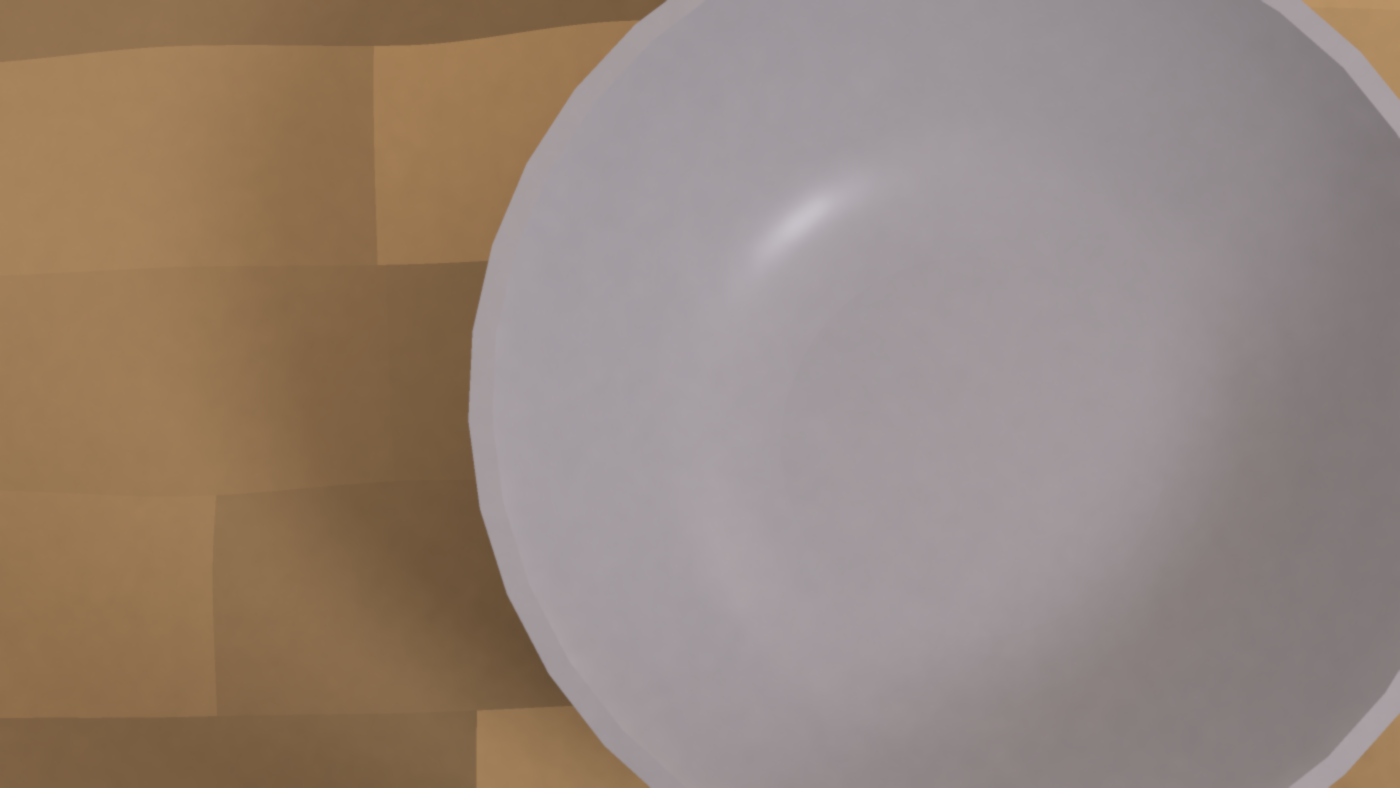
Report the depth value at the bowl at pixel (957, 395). ~78.7 cm
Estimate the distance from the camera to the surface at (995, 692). ~77.9 cm
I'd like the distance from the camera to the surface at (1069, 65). ~78.0 cm
